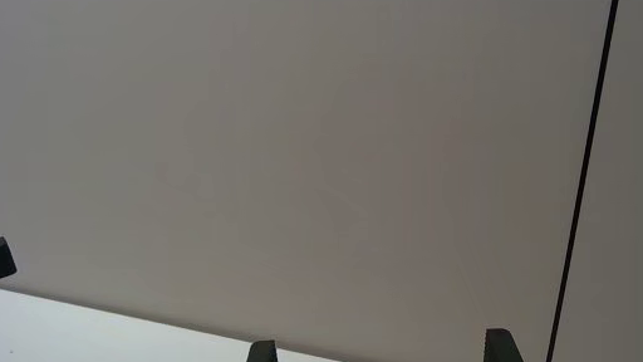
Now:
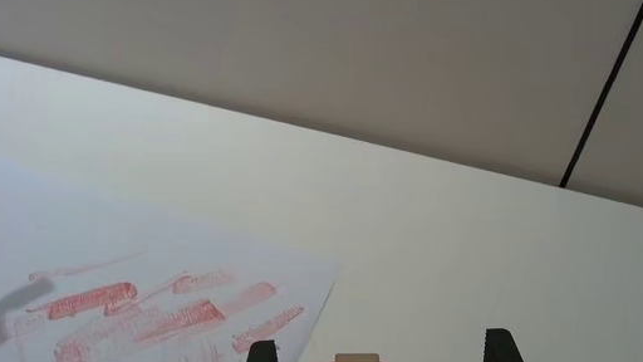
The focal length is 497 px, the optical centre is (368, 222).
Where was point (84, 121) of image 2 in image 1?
[161, 361]
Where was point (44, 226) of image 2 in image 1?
out of view
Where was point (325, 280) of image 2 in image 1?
out of view
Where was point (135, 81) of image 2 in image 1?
[199, 323]
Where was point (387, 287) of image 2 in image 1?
out of view
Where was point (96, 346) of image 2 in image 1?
out of view
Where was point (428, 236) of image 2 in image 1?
out of view
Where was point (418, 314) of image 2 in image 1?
out of view
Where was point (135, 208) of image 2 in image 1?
out of view
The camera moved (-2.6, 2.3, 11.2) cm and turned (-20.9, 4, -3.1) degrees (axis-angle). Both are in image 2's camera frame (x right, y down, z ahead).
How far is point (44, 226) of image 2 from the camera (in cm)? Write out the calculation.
In image 1: out of view, so can't triangulate
Estimated depth ≈ 30.1 cm
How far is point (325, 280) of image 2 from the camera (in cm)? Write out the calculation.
In image 1: out of view, so can't triangulate
Estimated depth ≈ 28.8 cm
